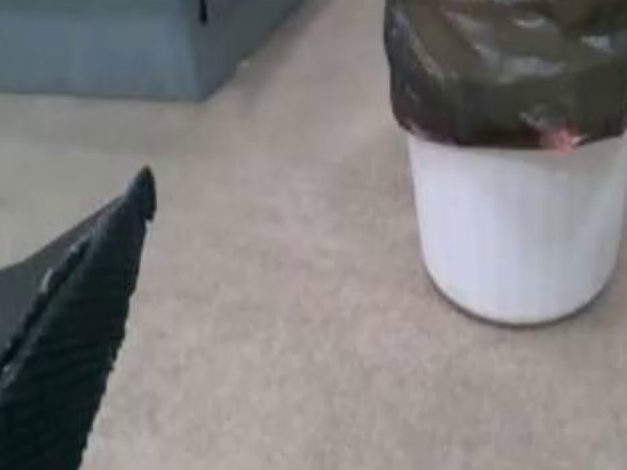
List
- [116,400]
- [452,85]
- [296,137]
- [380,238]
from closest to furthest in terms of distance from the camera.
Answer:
[452,85] → [116,400] → [380,238] → [296,137]

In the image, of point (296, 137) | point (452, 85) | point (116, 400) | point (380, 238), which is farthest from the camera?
point (296, 137)

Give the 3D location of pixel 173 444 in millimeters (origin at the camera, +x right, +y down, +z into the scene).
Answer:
(-116, 131, 567)

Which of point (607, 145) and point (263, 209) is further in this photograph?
point (263, 209)

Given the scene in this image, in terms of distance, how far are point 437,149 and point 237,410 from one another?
0.802 feet

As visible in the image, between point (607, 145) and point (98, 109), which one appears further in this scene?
point (98, 109)

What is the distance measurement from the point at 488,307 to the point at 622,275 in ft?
0.467

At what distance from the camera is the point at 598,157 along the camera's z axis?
521mm

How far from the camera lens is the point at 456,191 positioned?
56.5cm

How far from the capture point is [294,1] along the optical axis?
53.36 inches

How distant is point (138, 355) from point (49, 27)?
68.5cm

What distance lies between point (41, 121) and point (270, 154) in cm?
45.8

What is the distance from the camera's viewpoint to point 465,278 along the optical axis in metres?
0.595

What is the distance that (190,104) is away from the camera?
1.089 meters

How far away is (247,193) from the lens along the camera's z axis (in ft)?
2.760

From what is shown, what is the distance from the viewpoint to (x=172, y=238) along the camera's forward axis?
31.18 inches

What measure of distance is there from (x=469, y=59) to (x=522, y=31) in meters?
0.046

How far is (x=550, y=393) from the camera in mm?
531

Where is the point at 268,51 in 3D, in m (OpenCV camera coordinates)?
(-0.079, -0.257, 1.204)

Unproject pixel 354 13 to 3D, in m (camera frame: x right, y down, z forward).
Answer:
(0.084, -0.331, 1.273)

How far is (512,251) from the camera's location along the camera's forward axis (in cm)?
55.7

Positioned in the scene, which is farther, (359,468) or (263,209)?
(263,209)

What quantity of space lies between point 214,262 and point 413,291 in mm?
230
